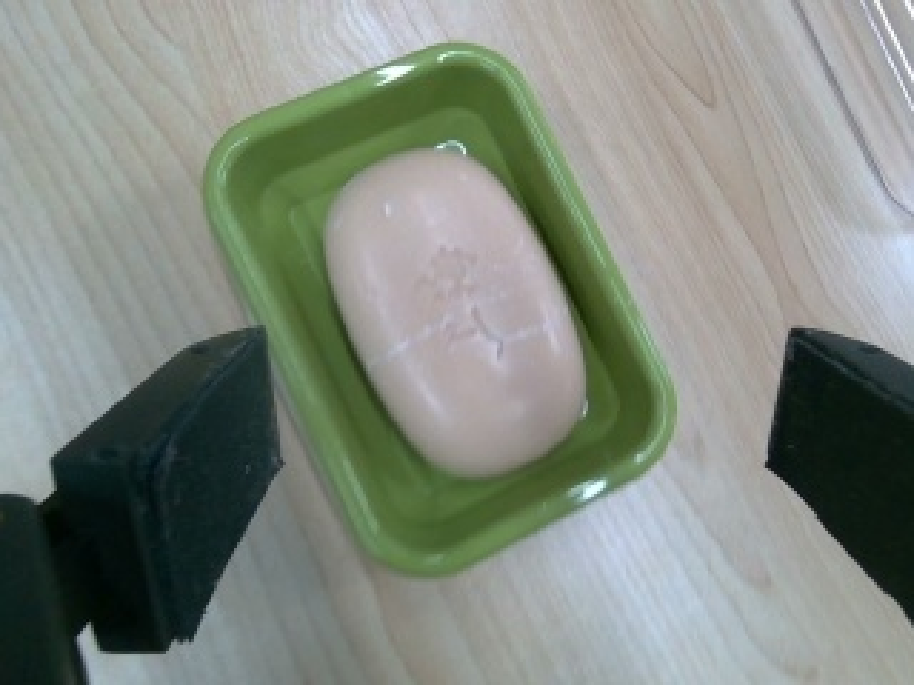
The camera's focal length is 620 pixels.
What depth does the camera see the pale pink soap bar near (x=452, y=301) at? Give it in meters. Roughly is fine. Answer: 0.16 m
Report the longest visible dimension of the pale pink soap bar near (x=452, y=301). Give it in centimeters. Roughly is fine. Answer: 9 cm
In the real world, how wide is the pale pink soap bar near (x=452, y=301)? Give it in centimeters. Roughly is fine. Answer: 6 cm
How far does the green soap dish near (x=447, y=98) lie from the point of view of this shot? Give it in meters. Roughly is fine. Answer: 0.18 m
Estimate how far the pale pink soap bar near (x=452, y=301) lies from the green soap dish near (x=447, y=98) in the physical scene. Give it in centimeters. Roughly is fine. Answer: 7 cm
